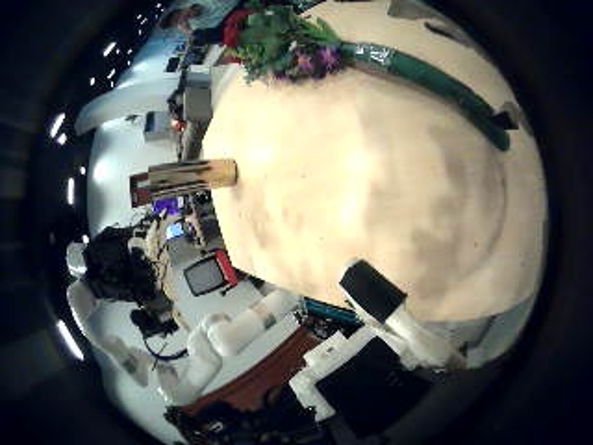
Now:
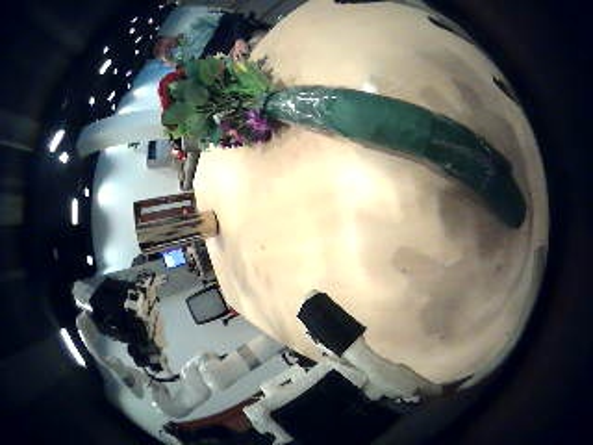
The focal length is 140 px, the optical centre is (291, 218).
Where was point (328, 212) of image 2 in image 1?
[384, 131]
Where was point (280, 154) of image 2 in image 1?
[333, 92]
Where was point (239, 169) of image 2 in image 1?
[280, 106]
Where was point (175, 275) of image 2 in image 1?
[173, 244]
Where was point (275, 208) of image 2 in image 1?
[325, 134]
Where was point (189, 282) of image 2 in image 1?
[187, 254]
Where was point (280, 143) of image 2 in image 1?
[336, 81]
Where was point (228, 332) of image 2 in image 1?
[228, 302]
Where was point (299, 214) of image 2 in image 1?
[354, 135]
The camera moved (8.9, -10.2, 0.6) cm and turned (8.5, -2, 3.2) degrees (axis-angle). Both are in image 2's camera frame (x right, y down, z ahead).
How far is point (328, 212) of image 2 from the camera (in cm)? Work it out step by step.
Same point in image 1: (384, 131)
Lens distortion: too large to triangulate
Estimated depth ≈ 16.6 cm
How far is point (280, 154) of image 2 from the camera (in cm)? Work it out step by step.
Same point in image 1: (333, 92)
Lens distortion: too large to triangulate
Estimated depth ≈ 20.3 cm
